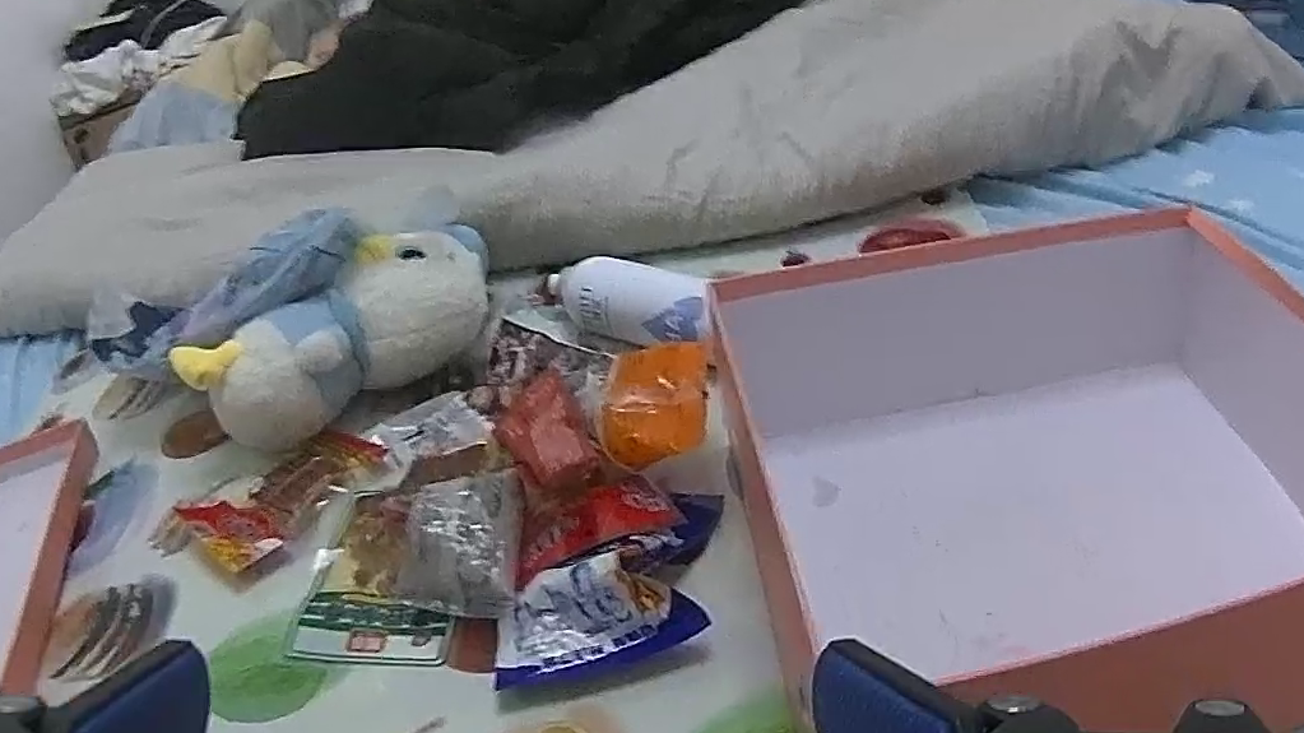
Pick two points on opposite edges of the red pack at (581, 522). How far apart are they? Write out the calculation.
Physical size ≈ 8.6 cm
Endpoints: (520, 548), (659, 490)
Size in pixels = √((659 - 520)² + (548 - 490)²) = 151 px
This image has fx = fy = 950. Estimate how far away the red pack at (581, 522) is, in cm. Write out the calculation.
Distance = focal length · physical size / size in pixels = 950 · 8.6 / 151 = 54.1 cm
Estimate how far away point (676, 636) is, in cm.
45.7
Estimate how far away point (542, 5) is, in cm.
97.2
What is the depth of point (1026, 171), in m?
0.74
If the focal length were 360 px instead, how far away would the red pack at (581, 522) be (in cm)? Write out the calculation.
Distance = focal length · physical size / size in pixels = 360 · 8.6 / 151 = 20.5 cm
